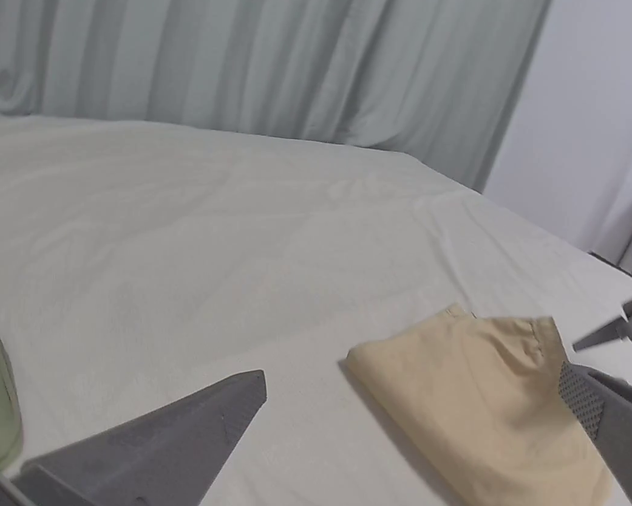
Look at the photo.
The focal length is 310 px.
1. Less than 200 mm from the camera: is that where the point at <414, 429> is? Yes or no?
No.
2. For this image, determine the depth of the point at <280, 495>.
207 mm.
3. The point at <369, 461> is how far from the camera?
238 mm.
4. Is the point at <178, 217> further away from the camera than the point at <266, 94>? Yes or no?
No.
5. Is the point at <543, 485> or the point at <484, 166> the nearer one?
The point at <543, 485>.
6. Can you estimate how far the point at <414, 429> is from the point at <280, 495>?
121 mm.
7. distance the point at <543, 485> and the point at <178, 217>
567 mm.
